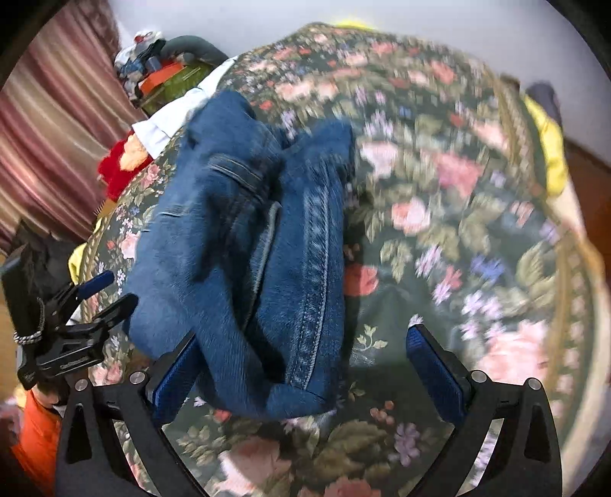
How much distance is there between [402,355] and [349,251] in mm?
87

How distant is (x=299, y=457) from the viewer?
101 mm

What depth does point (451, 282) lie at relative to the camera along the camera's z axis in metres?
0.143

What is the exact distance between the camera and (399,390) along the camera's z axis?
121mm

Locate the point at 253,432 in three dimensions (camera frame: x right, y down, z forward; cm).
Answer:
(-3.5, 11.4, 11.9)

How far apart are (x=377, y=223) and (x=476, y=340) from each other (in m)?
0.119

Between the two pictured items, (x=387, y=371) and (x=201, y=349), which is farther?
(x=387, y=371)

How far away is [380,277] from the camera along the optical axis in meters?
0.162

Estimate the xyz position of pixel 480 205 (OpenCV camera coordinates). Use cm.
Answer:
(13.6, -4.1, 14.5)

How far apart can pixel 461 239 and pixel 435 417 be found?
0.419 feet

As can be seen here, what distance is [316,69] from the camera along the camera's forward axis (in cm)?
40.9

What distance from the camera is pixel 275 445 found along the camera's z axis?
0.109m

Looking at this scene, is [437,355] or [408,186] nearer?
[437,355]

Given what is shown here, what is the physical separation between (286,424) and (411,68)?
1.533 feet

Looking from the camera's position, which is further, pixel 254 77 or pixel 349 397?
pixel 254 77

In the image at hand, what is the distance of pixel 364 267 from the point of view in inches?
6.65

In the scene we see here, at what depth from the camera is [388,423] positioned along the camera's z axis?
111mm
